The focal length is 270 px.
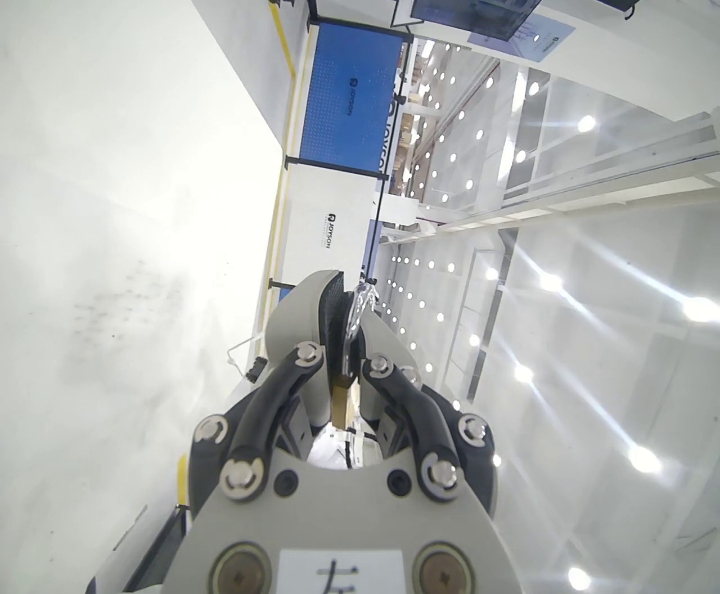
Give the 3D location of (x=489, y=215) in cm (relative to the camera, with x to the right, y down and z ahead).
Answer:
(301.0, -176.4, 569.6)

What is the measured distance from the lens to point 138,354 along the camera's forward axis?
274mm

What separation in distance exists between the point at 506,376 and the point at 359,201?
5197mm

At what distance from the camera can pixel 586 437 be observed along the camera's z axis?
466.8cm

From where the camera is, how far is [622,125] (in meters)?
3.910

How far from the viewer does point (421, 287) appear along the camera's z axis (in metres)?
7.981

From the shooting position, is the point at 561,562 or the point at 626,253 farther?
the point at 561,562

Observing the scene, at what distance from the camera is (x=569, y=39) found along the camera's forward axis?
2.164 m

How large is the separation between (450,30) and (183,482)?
4.747 m

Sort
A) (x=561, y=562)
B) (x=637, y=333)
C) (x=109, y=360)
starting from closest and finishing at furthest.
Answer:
(x=109, y=360) → (x=637, y=333) → (x=561, y=562)

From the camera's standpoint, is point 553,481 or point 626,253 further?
point 553,481

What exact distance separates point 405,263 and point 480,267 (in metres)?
2.409

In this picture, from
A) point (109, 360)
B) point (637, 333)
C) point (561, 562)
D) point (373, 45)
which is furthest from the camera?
point (561, 562)

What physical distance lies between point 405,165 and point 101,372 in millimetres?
8550

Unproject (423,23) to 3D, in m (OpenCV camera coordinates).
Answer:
(0.709, -2.645, 2.415)

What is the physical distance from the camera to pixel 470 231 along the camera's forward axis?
21.435 ft

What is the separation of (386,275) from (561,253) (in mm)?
4536

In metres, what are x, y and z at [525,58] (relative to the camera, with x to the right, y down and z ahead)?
(1.874, -2.546, 2.634)

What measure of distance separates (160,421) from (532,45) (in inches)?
155.15

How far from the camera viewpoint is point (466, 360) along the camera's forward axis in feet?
21.904

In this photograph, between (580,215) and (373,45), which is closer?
(373,45)

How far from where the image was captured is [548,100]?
4.795 metres

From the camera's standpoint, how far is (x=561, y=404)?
5.015 meters
